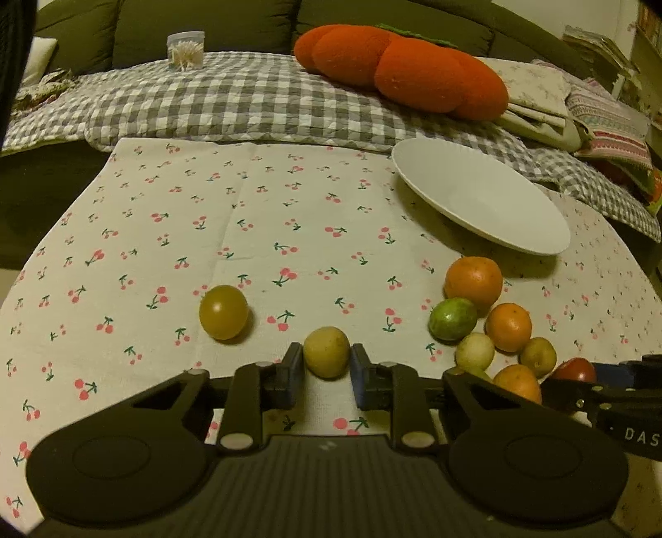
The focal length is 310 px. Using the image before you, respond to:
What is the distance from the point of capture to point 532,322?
0.683 ft

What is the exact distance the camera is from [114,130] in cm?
30.0

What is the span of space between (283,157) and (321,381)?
0.261m

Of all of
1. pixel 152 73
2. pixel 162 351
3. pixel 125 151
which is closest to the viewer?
pixel 162 351

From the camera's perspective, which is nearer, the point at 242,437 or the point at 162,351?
the point at 242,437

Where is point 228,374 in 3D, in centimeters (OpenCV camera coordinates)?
(-5.3, 5.2, 15.4)

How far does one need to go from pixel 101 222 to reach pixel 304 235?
0.184m

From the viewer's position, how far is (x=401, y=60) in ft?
1.017

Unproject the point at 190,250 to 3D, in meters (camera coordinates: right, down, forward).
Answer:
(-0.100, -0.020, 0.210)

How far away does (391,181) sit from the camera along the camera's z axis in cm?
32.0

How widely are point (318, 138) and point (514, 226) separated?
0.812ft

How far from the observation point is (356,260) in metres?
0.228

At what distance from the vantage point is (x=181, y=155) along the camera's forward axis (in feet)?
1.014

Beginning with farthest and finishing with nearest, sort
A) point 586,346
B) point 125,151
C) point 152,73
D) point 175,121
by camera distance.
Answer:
1. point 152,73
2. point 175,121
3. point 125,151
4. point 586,346

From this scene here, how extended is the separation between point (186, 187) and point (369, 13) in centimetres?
78.3

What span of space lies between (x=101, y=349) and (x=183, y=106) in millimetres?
310

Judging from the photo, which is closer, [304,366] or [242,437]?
[242,437]

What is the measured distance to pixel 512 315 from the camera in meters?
0.179

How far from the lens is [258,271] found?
0.682 feet

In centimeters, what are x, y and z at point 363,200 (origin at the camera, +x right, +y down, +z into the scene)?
(3.3, -7.1, 27.8)

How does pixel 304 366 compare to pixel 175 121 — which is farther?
pixel 175 121

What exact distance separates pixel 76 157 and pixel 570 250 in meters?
0.691

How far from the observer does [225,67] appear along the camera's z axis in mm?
423
